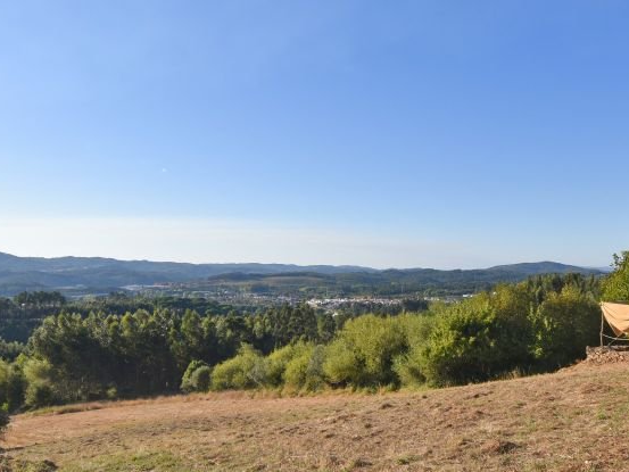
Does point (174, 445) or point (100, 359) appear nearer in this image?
point (174, 445)

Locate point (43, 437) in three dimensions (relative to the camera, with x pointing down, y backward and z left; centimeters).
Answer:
(910, -2556, 1208)

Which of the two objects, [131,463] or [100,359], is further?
[100,359]

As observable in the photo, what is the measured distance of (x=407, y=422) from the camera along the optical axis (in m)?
13.9

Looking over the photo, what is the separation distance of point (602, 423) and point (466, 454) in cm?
307

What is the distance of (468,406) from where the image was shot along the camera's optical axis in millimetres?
14808

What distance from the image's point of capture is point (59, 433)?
2651 cm

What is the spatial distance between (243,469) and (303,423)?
19.5ft

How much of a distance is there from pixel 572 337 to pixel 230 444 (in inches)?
1276

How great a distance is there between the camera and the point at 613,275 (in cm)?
3632

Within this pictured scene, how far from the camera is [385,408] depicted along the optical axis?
1733 cm

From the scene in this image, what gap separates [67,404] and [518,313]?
1764 inches

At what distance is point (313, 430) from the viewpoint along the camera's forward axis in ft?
49.5

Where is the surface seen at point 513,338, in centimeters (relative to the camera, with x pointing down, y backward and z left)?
(632, -3171, -1230)

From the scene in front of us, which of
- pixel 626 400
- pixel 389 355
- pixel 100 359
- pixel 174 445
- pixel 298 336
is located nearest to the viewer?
pixel 626 400

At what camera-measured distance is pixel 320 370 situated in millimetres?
42347

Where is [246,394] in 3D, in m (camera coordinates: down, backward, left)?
(13.33, -45.76, 5.58)

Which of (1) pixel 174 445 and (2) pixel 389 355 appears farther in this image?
(2) pixel 389 355

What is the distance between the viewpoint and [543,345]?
104 feet

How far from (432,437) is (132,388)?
57.5 metres

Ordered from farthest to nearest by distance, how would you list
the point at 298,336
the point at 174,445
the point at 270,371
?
1. the point at 298,336
2. the point at 270,371
3. the point at 174,445

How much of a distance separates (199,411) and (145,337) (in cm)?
3317

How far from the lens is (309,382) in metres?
42.5
